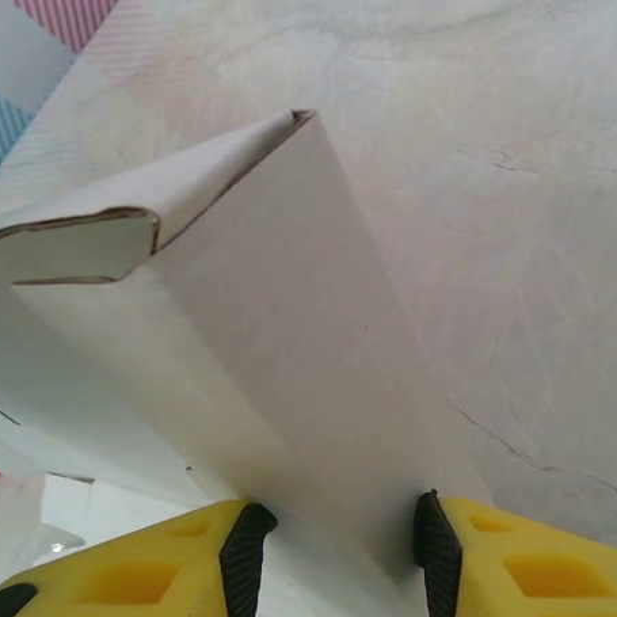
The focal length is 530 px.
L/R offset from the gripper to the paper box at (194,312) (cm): left by 1.7
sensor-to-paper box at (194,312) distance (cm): 6.0
